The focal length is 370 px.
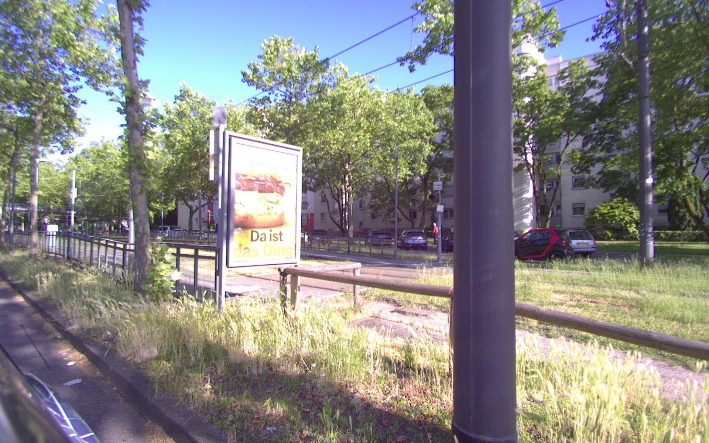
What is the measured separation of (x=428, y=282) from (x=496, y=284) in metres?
1.57

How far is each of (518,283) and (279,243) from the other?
20.6 feet

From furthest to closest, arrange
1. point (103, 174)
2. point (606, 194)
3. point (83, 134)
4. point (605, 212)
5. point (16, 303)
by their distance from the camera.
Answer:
1. point (103, 174)
2. point (606, 194)
3. point (605, 212)
4. point (83, 134)
5. point (16, 303)

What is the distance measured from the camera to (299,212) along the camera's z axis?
624 centimetres

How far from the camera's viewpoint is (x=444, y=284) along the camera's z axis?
8900 mm

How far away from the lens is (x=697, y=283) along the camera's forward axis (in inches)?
331

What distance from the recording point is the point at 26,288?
8.28 meters

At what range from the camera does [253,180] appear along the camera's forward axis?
18.4 ft

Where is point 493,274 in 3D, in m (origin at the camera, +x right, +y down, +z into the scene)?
(4.21, 1.55, 10.74)

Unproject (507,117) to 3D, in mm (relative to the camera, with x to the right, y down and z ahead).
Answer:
(830, -519, 1923)

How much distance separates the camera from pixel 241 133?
18.2ft

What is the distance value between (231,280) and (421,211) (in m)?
35.7

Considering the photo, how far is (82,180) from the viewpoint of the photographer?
47.8 m

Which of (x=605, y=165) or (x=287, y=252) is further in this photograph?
(x=605, y=165)

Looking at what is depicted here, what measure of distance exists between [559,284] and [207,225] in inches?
3029

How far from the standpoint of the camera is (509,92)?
1.94m

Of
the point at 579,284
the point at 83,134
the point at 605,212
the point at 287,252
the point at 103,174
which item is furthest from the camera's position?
the point at 103,174

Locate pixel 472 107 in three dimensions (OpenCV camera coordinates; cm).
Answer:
(66, -59, 197)

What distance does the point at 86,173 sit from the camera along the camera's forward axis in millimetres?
48112

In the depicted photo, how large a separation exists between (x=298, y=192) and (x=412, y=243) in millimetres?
20452

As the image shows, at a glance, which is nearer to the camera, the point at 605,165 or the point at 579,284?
the point at 579,284

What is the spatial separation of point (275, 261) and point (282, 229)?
1.72 feet

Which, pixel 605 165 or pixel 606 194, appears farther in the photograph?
pixel 606 194
